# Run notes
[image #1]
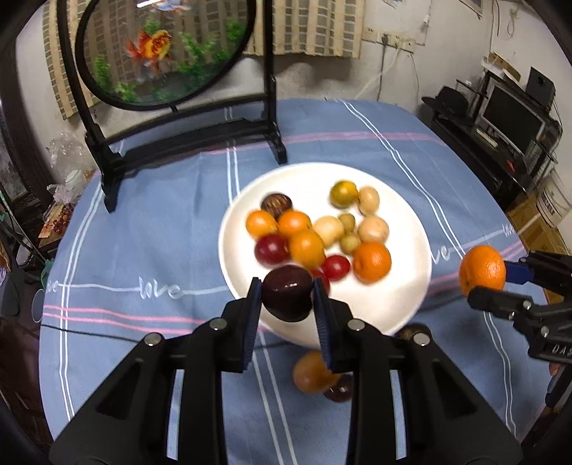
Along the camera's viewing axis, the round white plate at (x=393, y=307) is 207 millimetres out.
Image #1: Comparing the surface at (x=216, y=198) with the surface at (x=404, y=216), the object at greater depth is the surface at (x=216, y=198).
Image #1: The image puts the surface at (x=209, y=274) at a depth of 245 millimetres.
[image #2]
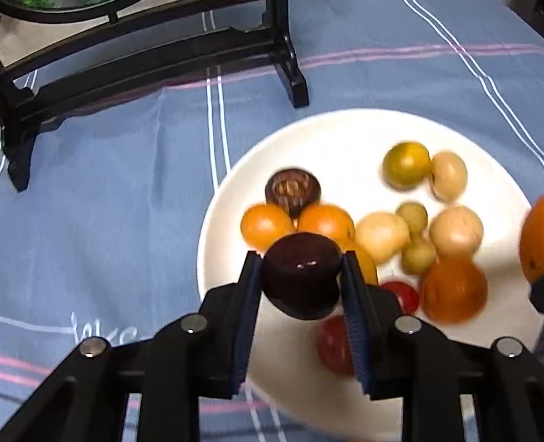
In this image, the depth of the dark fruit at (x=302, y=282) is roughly 109 millimetres.
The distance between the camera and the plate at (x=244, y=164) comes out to 256 millimetres.
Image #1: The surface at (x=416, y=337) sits 64 millimetres from the camera.
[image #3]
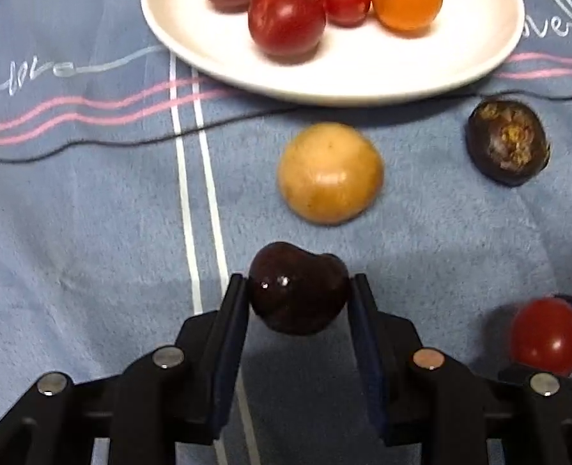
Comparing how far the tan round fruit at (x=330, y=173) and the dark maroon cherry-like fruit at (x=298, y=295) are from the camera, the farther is the tan round fruit.
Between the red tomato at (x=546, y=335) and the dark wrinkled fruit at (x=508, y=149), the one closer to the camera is the red tomato.
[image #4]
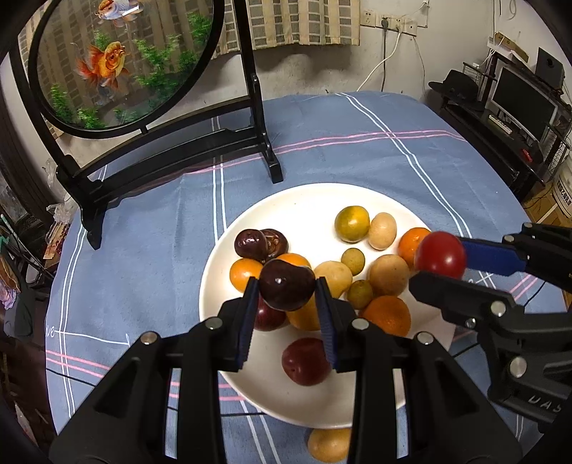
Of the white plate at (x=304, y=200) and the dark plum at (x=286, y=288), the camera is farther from the white plate.
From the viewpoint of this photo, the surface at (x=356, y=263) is 204 millimetres away.
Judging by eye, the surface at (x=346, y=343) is 71 millimetres from the camera.
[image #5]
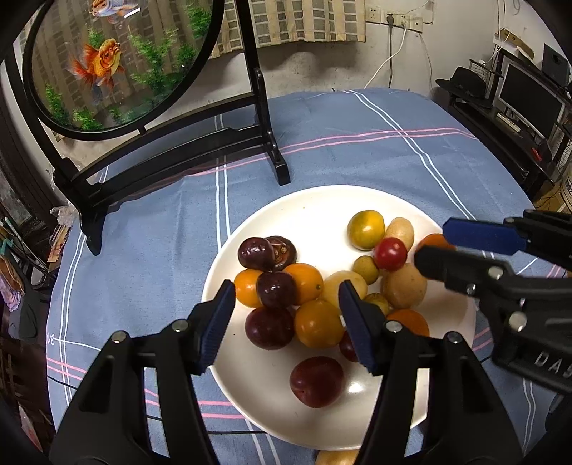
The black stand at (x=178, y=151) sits 284 millimetres from the camera.
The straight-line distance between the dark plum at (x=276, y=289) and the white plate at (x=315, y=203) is 115 millimetres.
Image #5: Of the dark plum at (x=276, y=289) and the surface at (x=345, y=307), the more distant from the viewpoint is the dark plum at (x=276, y=289).
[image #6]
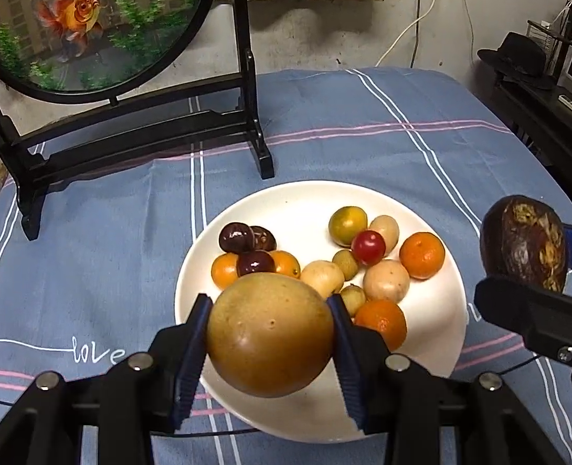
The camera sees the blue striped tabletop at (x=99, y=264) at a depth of 309 millimetres.
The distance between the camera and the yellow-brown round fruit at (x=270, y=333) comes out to 94 millimetres.
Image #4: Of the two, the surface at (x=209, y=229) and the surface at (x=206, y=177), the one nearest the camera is the surface at (x=209, y=229).
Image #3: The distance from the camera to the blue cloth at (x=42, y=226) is 179 millimetres.
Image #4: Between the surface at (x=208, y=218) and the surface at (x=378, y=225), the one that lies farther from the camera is the surface at (x=208, y=218).
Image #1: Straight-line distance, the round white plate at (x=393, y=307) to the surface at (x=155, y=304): 270 millimetres.
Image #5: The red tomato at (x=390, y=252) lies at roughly 166 millimetres from the camera.
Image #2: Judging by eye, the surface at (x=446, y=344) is 70 millimetres from the camera.
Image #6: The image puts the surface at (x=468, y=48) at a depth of 978 millimetres.
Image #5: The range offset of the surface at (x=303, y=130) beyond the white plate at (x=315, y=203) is 113 millimetres.
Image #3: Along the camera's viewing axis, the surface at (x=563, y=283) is 156 millimetres out.
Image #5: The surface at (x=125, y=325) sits 190 millimetres from the camera.
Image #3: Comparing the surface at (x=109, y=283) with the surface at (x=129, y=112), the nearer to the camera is the surface at (x=109, y=283).
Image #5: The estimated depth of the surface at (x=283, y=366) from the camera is 161 millimetres.
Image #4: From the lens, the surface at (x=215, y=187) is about 318 millimetres away.
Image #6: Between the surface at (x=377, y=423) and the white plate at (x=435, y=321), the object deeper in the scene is the white plate at (x=435, y=321).
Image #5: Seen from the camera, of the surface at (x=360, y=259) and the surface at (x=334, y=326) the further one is the surface at (x=360, y=259).
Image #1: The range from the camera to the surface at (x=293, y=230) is 240 millimetres.
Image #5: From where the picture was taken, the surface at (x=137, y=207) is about 300 millimetres away.
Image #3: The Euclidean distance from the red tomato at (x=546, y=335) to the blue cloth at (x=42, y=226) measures 229 millimetres.
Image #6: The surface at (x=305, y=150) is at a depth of 417 millimetres.
